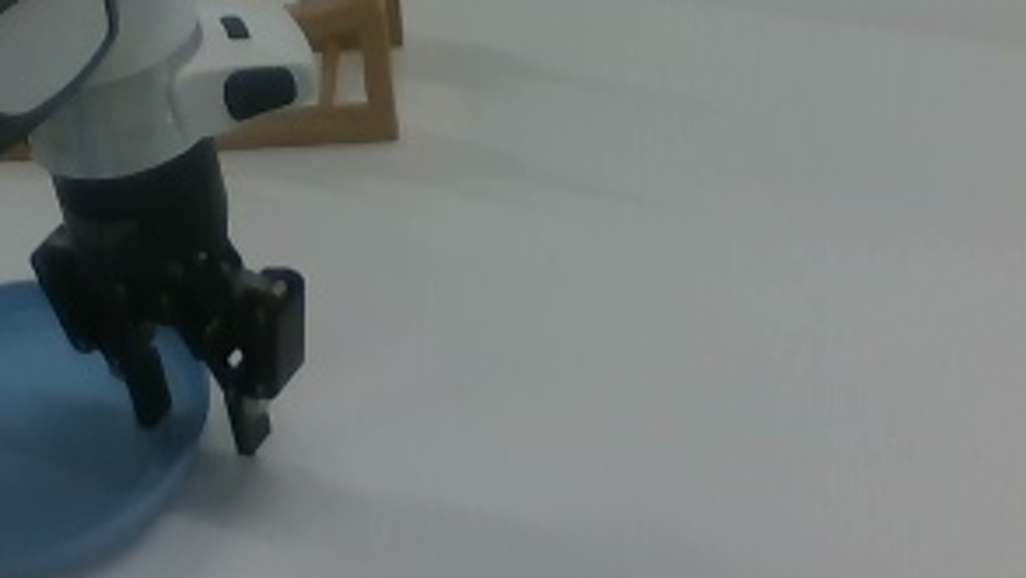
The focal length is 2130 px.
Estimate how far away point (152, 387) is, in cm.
103.1
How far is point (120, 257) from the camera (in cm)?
92.7
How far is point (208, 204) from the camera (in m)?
0.932
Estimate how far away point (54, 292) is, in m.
1.007
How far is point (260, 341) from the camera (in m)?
0.945
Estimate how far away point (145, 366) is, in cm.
102.4
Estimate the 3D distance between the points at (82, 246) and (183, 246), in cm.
4.6
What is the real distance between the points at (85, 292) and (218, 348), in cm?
8.4
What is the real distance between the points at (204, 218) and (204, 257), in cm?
1.9
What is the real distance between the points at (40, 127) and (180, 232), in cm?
8.0
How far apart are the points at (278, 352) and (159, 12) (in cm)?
17.2
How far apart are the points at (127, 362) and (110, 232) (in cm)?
11.6
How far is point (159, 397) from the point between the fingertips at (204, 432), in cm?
3.0
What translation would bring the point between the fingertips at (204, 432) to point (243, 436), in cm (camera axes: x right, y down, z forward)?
1.8, -0.4, -3.2
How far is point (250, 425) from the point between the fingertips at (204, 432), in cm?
4.0
